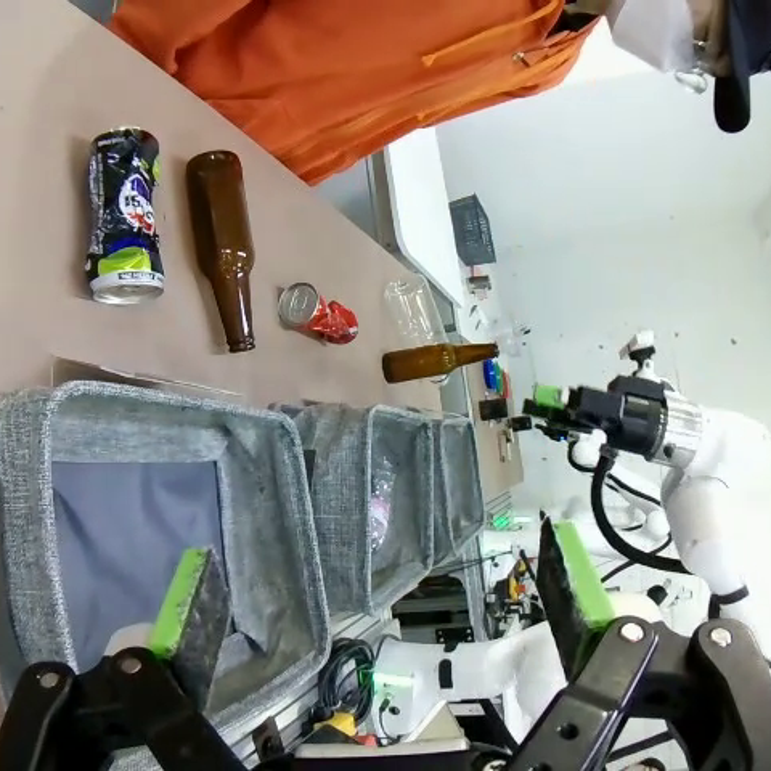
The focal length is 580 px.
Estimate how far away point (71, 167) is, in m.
0.388
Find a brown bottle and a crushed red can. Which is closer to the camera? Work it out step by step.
Brown bottle: pixel (220, 224), depth ~ 51.2 cm
Crushed red can: pixel (305, 312), depth ~ 66.2 cm
Comparison: 51.2 < 66.2
Answer: brown bottle
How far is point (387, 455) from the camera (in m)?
0.835
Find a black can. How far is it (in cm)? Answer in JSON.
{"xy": [124, 261], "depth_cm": 38.7}
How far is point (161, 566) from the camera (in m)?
0.419
